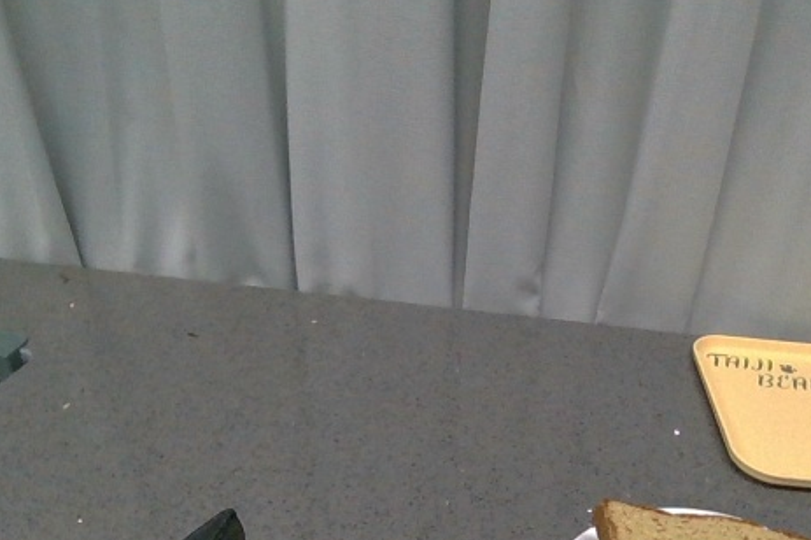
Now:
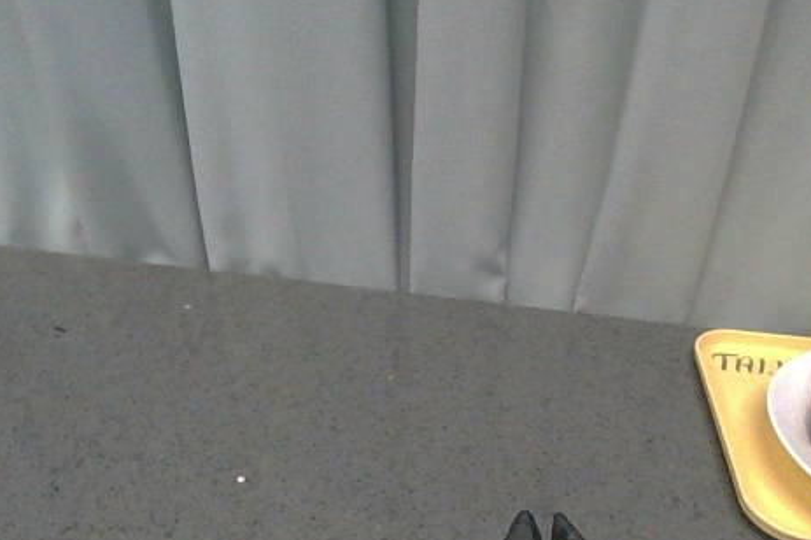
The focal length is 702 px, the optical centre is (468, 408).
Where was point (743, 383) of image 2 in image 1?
[732, 375]
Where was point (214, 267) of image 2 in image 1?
[302, 289]
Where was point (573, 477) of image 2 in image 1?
[603, 439]
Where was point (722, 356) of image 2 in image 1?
[714, 356]
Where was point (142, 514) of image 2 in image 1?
[288, 460]
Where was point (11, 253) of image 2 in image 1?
[138, 278]
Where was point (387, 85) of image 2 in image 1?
[453, 146]
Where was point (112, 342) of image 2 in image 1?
[235, 344]
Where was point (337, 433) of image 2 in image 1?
[421, 408]
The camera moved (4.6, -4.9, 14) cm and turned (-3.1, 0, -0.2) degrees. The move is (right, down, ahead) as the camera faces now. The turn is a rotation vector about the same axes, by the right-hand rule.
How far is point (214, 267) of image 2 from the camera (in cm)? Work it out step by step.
In image 1: (302, 289)
Lens distortion: small
Corrected for the turn = (302, 289) rotated by (3.1, 0, 0.2) degrees = (301, 249)
Parallax in x = 301 − 214 = 87 px
Pixels from centre = 301 − 468 = -167 px
Depth = (focal length × move right − pixels from centre × move ahead) / parallax = (702 × 4.6 − (-167) × 14) / 87 = (3229.2 − (-2338)) / 87 = 5567.2 / 87 = 64.0 cm
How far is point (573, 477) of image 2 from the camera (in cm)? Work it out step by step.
In image 1: (603, 439)
Lens distortion: small
Corrected for the turn = (603, 439) rotated by (3.1, 0, 0.2) degrees = (603, 401)
Parallax in y = 401 − 477 = -76 px
Pixels from centre = 401 − 408 = -7 px
Depth = (focal length × move down − pixels from centre × move ahead) / parallax = (702 × (-4.9) − (-7) × 14) / (-76) = (-3439.8 − (-98)) / (-76) = -3341.8 / (-76) = 44.0 cm
